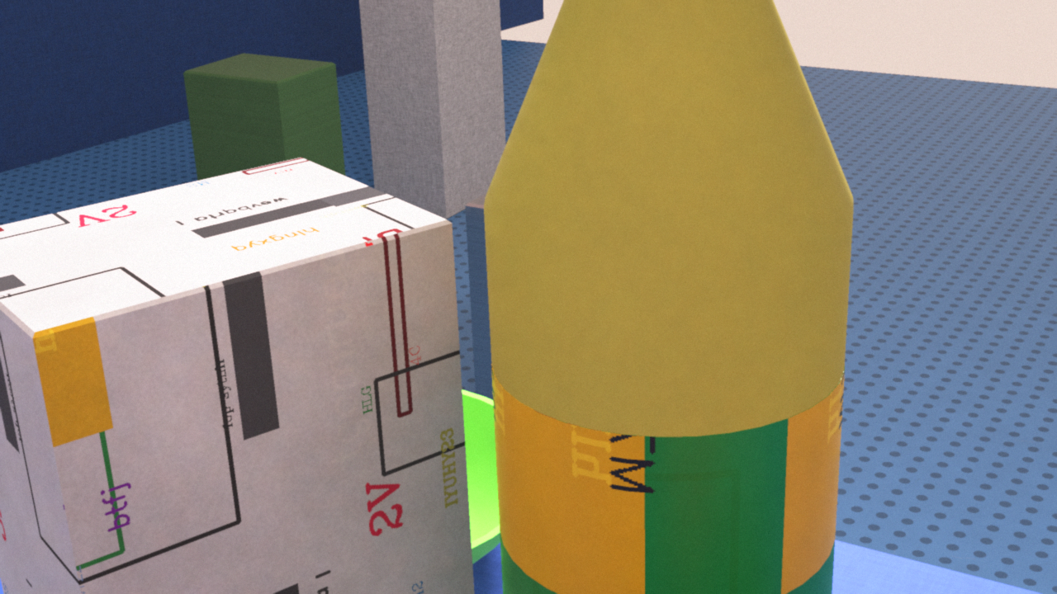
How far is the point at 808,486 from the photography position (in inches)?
11.04

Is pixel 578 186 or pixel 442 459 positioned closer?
pixel 578 186

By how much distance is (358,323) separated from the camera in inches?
11.25

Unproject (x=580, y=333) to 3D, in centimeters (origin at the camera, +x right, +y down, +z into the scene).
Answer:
(1.0, 0.7, 26.2)

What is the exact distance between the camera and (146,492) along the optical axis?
0.874 ft

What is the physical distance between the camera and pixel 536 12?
5429 mm

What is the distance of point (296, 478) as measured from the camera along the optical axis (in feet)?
0.94

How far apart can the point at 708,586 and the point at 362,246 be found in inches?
3.88

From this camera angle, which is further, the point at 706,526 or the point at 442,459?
the point at 442,459

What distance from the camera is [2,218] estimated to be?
3378 mm

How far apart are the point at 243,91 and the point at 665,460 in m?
2.42

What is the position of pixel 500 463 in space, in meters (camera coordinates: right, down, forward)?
(-0.006, 0.036, 0.299)

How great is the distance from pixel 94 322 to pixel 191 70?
249.7 centimetres

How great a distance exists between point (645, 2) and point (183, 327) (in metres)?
0.11

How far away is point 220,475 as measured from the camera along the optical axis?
276 millimetres

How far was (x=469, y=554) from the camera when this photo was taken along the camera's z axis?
32.4 centimetres

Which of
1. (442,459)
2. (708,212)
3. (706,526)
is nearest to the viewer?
(708,212)

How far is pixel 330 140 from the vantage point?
8.826ft

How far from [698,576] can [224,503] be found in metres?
0.10

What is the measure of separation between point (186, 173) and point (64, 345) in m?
3.54

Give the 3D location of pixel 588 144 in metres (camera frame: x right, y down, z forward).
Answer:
(0.011, -0.028, 0.256)

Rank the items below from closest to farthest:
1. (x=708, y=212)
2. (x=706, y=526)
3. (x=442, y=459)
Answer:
1. (x=708, y=212)
2. (x=706, y=526)
3. (x=442, y=459)
